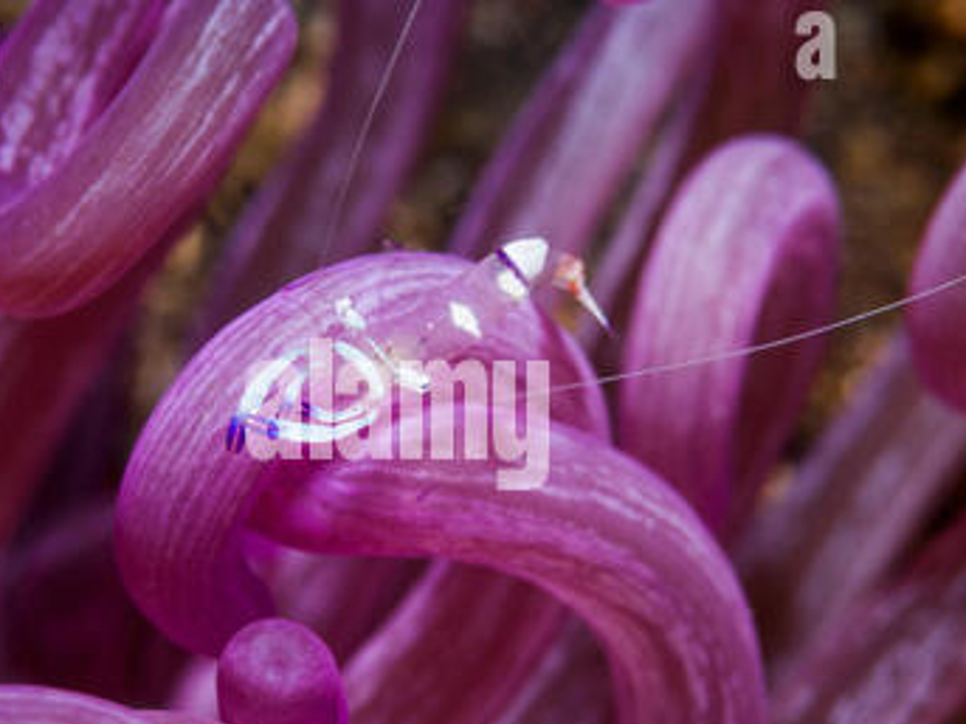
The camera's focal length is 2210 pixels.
Query: Looking at this photo, would you say the point at [452, 657] is nearer to the camera than the point at [325, 283]? Return a boolean.
Result: False
Query: Estimate how far from the lens the transparent shrimp is. (Unit: meters)
Result: Somewhere near 0.117 m.
Query: Under 0.2 m from the camera, the point at [164, 23]? Return a boolean.
Result: True
Query: For the log: distance between the point at [35, 277] and the transparent shrimp at pixel [406, 353], in meters?
Result: They're about 0.021 m apart.
Query: How far does the camera sit from the point at [35, 277], in meters?
Result: It's 0.121 m away.
Query: Estimate how far the point at [164, 23] lies from the point at [452, 657] in the physical scene. (Unit: meters)
Result: roughly 0.045 m
